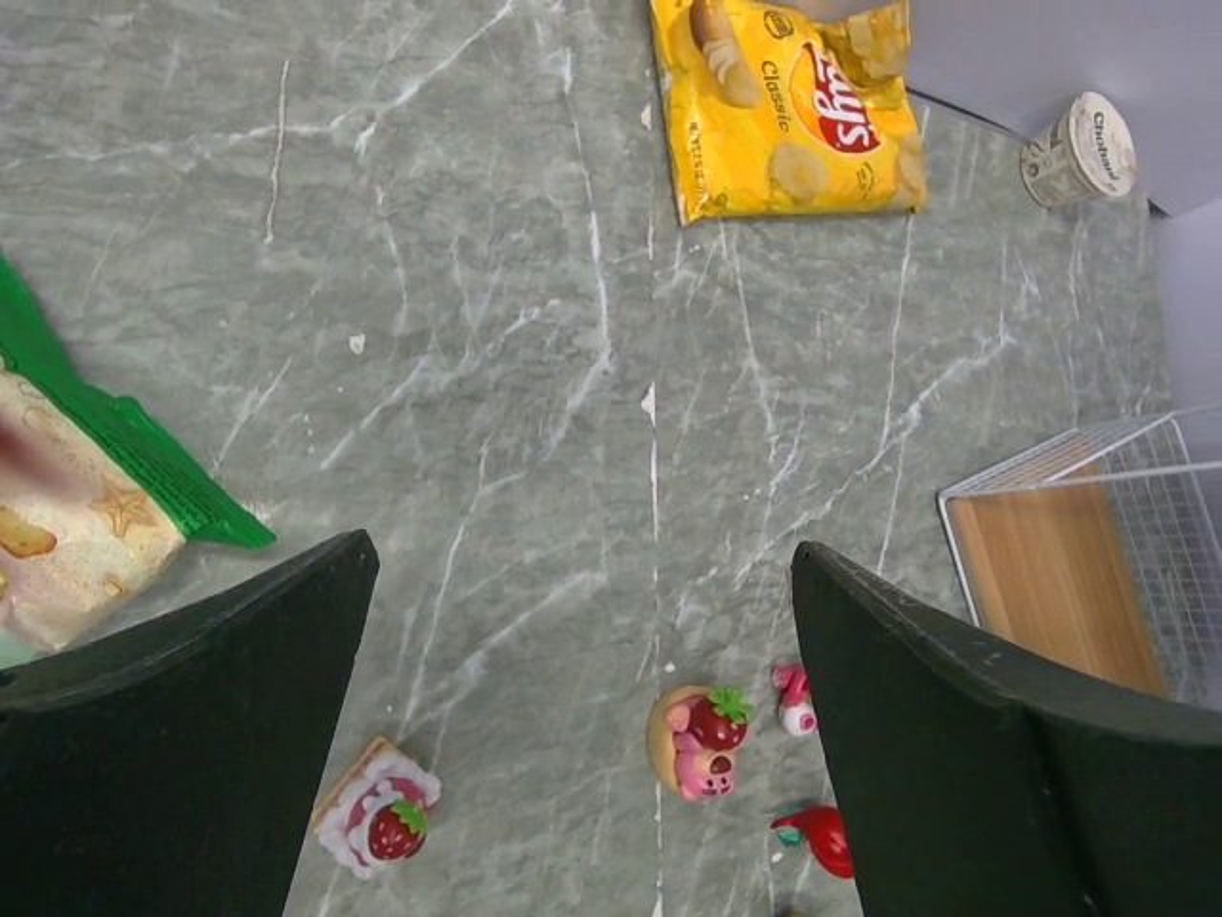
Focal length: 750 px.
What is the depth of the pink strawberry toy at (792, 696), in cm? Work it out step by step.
True span ≈ 4.2 cm
Opposite edges: (785, 666), (801, 734)
Span in pixels = sqrt((801 - 785)^2 + (734 - 666)^2) = 70 px
Depth = focal length * true span / span in pixels = 750 * 4.2 / 70 = 45.0 cm
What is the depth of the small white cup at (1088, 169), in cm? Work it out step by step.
True span ≈ 8.3 cm
Opposite edges: (1051, 128), (1115, 198)
Span in pixels = sqrt((1115 - 1051)^2 + (198 - 128)^2) = 95 px
Depth = focal length * true span / span in pixels = 750 * 8.3 / 95 = 65.5 cm
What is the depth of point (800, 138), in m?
0.519
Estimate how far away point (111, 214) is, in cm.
35.2
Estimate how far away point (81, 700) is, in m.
0.069
